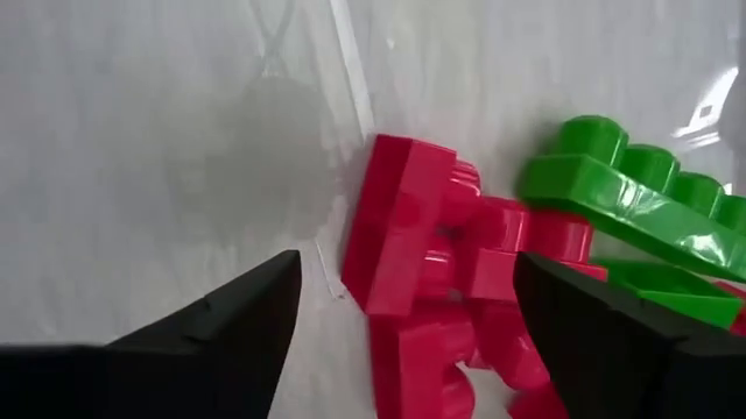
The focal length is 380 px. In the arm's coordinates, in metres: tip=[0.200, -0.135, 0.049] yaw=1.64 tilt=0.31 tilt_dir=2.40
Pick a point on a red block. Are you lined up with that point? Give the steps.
Red block: at (401, 227)
Where the gripper would land: (381, 245)
Error right in the picture ≈ 0.008 m
Error up in the picture ≈ 0.006 m
Picture right, in the arm's axes = (cos(yaw), sin(yaw)) = (cos(1.64), sin(1.64)) = (-0.069, 0.998)
Picture up, in the arm's axes = (-sin(yaw), cos(yaw)) = (-0.998, -0.069)
Move = error right × picture right + error up × picture up = 0.008 × (-0.069, 0.998) + 0.006 × (-0.998, -0.069) = (-0.007, 0.008) m
Goal = tip + move = (0.200, -0.135) + (-0.007, 0.008) = (0.193, -0.127) m
Length of the move = √((-0.007)² + 0.008²) = 0.011 m
Lined up (within 0.02 m)? 0.011 < 0.02, so yes
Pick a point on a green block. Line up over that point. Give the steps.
Green block: at (625, 191)
Where the gripper would land: (381, 245)
Error right in the picture ≈ 0.102 m
Error up in the picture ≈ 0.019 m
Picture right, in the arm's axes = (cos(yaw), sin(yaw)) = (cos(1.64), sin(1.64)) = (-0.069, 0.998)
Picture up, in the arm's axes = (-sin(yaw), cos(yaw)) = (-0.998, -0.069)
Move = error right × picture right + error up × picture up = 0.102 × (-0.069, 0.998) + 0.019 × (-0.998, -0.069) = (-0.026, 0.100) m
Goal = tip + move = (0.200, -0.135) + (-0.026, 0.100) = (0.174, -0.035) m
Length of the move = √((-0.026)² + 0.100²) = 0.103 m
Lined up already (within 0.02 m)? 0.103 ≥ 0.02, so no
